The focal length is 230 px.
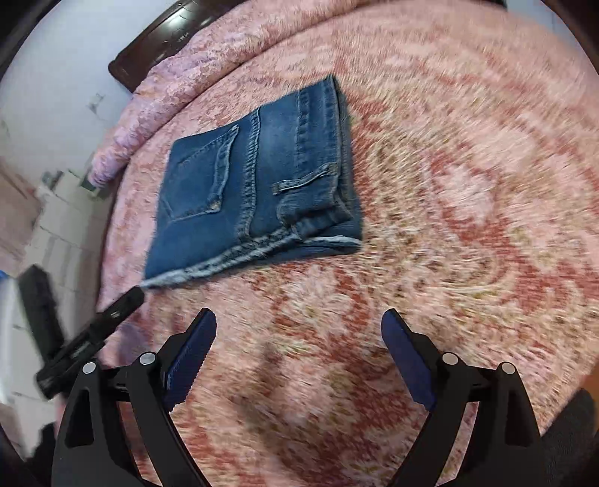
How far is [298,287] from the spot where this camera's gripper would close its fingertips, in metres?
0.043

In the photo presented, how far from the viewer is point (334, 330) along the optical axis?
0.147 metres

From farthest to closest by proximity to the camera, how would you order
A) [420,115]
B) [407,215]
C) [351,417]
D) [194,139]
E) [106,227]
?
1. [106,227]
2. [194,139]
3. [420,115]
4. [407,215]
5. [351,417]

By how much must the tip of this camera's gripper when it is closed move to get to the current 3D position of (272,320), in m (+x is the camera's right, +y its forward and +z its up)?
(-0.022, 0.040, -0.017)

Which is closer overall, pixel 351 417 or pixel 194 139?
pixel 351 417

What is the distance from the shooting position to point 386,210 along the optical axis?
6.43 inches

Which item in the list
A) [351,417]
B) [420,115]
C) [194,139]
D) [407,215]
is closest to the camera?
[351,417]

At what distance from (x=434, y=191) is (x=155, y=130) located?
0.870m

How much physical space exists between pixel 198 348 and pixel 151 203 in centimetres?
39.0

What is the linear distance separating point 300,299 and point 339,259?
4.1 cm

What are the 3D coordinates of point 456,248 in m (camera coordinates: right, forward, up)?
(0.105, 0.129, 0.001)

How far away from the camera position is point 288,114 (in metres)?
0.214

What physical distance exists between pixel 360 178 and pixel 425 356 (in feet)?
0.494

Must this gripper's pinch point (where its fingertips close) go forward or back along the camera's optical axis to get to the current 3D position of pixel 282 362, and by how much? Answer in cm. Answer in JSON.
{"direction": "forward", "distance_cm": 2.3}

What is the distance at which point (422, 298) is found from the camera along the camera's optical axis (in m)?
0.129

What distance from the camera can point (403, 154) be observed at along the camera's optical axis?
0.174 meters

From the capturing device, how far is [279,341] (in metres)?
0.160

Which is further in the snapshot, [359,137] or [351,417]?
[359,137]

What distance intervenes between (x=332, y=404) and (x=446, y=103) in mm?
298

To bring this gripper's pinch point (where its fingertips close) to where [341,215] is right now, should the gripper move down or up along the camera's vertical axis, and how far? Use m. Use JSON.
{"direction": "up", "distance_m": 0.062}

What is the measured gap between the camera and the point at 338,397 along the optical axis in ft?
0.409

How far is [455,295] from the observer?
0.119m

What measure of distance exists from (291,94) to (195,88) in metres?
0.593

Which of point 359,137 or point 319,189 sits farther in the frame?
point 359,137

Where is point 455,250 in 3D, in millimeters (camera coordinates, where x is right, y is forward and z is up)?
(104, 129, 0)

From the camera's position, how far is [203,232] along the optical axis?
0.682 ft

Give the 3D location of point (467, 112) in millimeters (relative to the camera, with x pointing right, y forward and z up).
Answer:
(175, 160, 144)
